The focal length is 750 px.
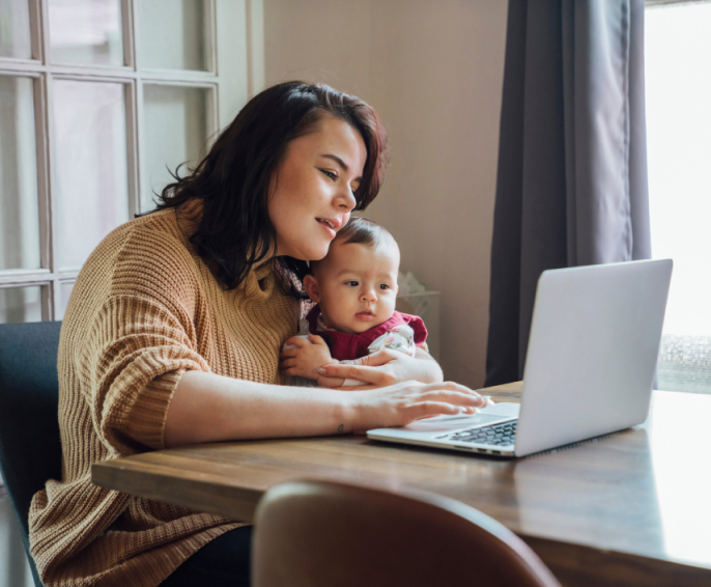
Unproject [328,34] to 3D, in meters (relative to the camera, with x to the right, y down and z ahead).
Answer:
(-0.11, -1.01, 2.90)

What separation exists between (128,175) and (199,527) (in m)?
1.52

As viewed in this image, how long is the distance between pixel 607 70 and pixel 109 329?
67.1 inches

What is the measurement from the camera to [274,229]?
152 centimetres

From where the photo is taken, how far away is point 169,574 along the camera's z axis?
3.59ft

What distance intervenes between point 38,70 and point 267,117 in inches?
38.4

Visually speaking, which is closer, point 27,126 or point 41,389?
point 41,389

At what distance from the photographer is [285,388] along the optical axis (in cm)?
113

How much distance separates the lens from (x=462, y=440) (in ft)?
3.31

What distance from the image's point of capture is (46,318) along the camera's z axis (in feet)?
7.12

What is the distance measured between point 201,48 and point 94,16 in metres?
0.41

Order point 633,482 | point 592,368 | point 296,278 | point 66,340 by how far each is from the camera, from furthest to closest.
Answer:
1. point 296,278
2. point 66,340
3. point 592,368
4. point 633,482

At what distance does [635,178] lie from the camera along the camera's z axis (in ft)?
7.39

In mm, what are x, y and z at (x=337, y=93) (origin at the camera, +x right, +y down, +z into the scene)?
(-39, -429, 1602)

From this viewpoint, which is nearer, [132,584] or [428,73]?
[132,584]

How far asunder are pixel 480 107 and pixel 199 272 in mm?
1736

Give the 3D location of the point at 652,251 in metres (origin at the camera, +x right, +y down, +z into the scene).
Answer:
(0.93, -0.13, 2.32)

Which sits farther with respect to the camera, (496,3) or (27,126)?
(496,3)

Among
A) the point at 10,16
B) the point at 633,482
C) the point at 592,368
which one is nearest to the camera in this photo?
the point at 633,482

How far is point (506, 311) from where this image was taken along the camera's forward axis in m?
2.51

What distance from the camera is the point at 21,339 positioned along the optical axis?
4.49ft

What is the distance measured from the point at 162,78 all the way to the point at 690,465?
6.56ft

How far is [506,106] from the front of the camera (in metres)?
2.45
